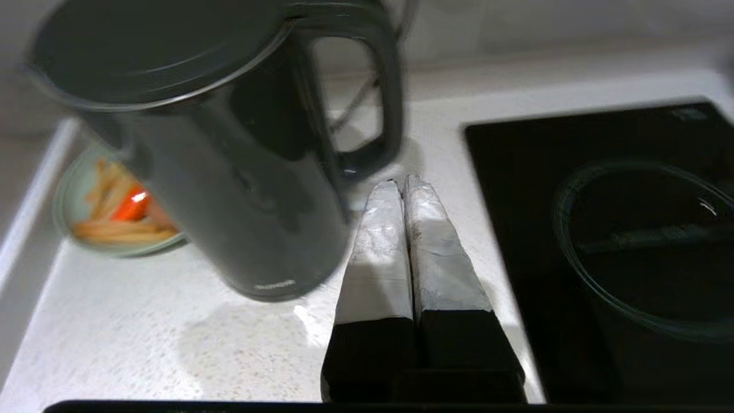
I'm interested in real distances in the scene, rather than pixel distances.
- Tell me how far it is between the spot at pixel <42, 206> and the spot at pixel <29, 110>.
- about 4.3 in
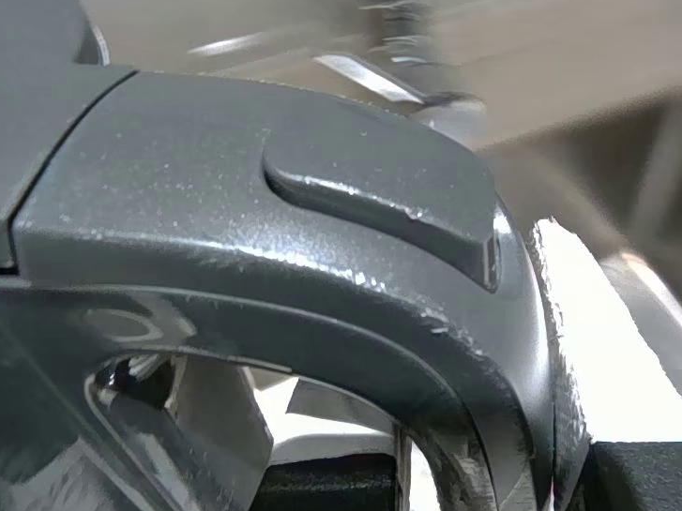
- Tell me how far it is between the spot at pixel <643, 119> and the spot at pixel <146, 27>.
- about 14.6 in
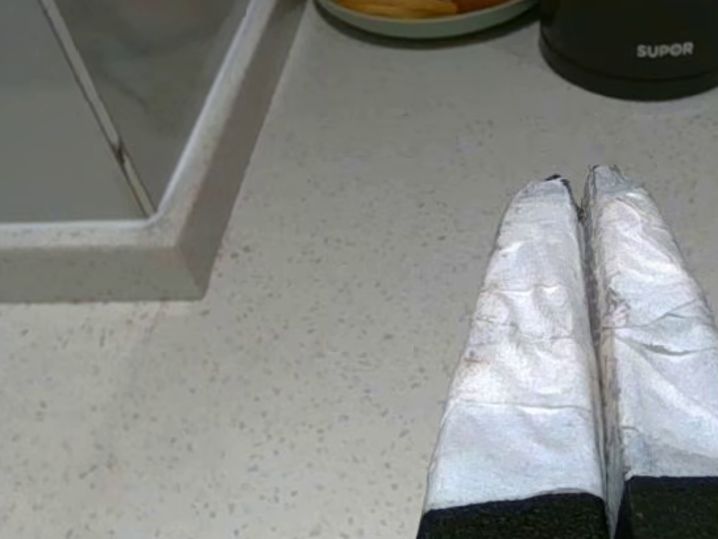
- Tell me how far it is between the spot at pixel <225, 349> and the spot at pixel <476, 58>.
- about 10.3 in
